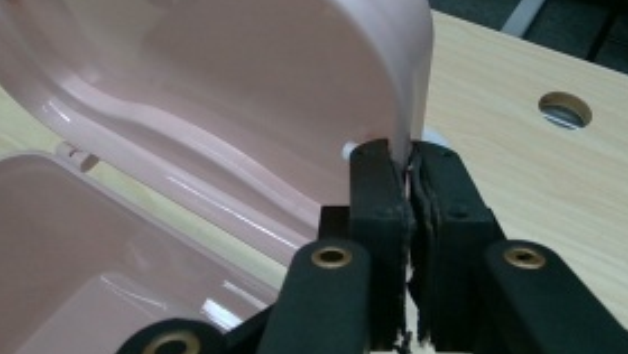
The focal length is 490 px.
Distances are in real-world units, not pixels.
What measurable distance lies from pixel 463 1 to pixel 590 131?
1.350 metres

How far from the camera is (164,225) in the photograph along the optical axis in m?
0.237

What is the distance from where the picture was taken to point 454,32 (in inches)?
20.35

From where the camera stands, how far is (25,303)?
321mm

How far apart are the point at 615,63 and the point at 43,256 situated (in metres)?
1.590

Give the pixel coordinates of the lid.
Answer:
[220, 25]

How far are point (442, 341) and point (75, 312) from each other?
32.6 centimetres

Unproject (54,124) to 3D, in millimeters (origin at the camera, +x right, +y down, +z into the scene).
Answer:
(-133, -28, 262)

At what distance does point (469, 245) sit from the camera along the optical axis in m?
0.076

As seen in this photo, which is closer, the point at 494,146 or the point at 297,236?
the point at 297,236

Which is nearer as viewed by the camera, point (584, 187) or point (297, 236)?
point (297, 236)

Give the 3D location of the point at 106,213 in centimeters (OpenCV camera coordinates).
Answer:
(-11.2, 2.0, 27.8)

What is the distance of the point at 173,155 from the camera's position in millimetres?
236

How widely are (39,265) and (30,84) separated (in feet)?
0.400

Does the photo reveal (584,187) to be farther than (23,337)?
Yes

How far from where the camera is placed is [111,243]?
327mm

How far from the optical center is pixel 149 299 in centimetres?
34.8

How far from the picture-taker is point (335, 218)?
8.9cm
